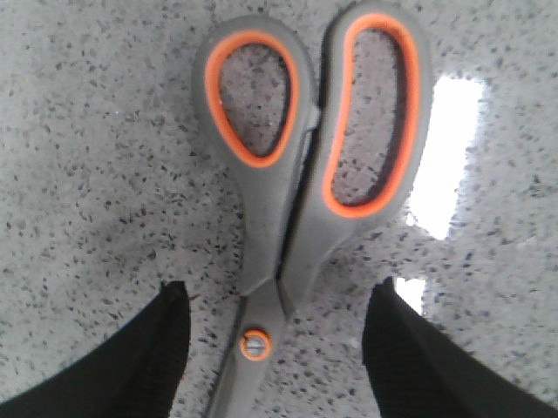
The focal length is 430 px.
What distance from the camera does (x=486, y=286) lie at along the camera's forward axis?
0.496 feet

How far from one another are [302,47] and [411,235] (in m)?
0.075

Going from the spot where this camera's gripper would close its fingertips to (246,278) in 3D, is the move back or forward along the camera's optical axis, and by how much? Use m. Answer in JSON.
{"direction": "forward", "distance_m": 0.035}

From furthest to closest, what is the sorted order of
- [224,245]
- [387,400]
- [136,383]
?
[224,245]
[387,400]
[136,383]

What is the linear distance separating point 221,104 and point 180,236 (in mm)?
51

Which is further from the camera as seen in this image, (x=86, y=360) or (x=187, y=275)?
(x=187, y=275)

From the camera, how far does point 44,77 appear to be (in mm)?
157

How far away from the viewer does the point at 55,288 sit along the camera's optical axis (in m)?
0.167

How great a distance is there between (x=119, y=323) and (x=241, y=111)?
93 mm

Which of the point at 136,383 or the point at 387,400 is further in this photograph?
the point at 387,400

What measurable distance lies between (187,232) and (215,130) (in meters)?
0.041

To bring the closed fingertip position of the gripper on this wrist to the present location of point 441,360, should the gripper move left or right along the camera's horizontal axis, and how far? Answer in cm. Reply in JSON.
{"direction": "right", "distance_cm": 3.0}

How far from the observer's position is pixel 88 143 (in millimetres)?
159

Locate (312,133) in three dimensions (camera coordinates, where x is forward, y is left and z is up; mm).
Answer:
(146, -11, 20)

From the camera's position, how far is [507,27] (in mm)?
141

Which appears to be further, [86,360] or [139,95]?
[139,95]

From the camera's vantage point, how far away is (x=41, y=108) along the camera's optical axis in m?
0.159

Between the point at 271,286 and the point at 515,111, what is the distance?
0.101 meters

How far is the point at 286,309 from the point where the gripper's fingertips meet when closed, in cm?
3.6

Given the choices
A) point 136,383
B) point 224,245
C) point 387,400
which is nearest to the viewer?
point 136,383

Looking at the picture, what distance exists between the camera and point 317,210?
0.470 feet

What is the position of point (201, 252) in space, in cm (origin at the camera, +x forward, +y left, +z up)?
(16.0, 2.9, -2.3)

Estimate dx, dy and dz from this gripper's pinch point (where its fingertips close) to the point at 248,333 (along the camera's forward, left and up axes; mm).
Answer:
(36, 11, -17)

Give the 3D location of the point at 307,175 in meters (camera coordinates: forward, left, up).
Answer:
(0.144, -0.009, 0.005)

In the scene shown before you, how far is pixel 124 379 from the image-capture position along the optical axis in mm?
70

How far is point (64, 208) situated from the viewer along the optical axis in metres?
0.162
